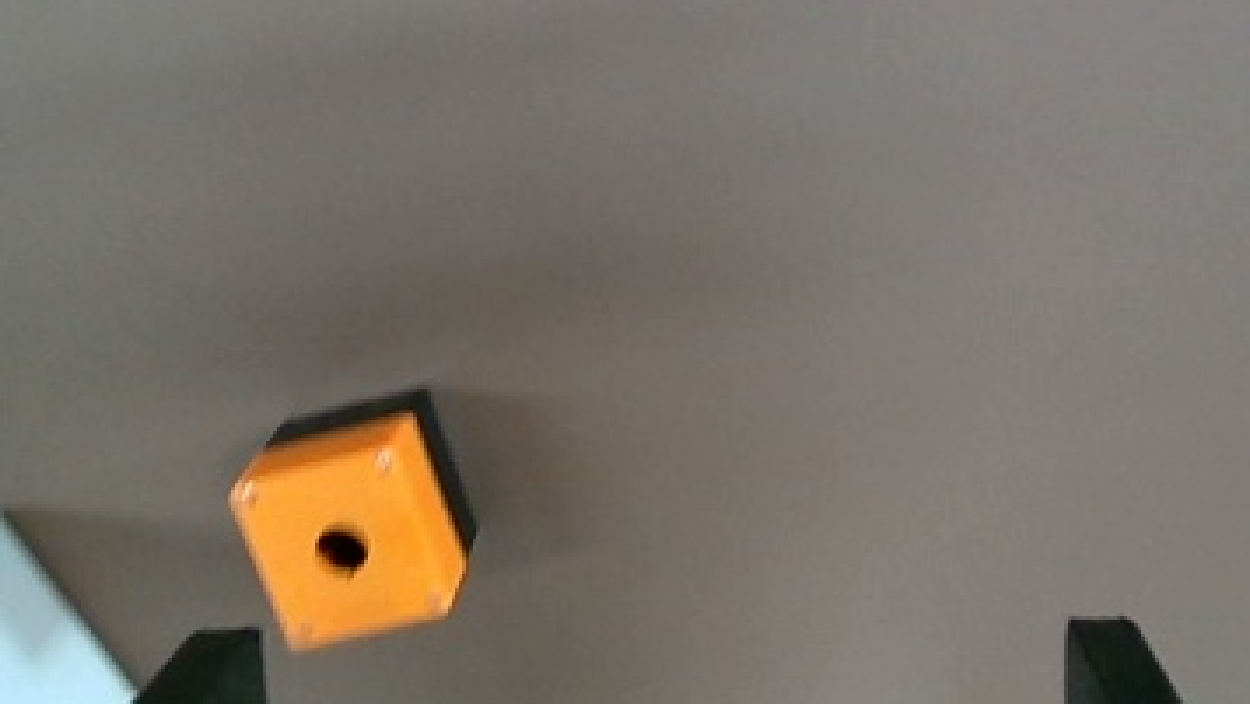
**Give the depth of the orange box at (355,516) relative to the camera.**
About 554 millimeters.

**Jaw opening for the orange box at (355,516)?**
About 90 millimeters.

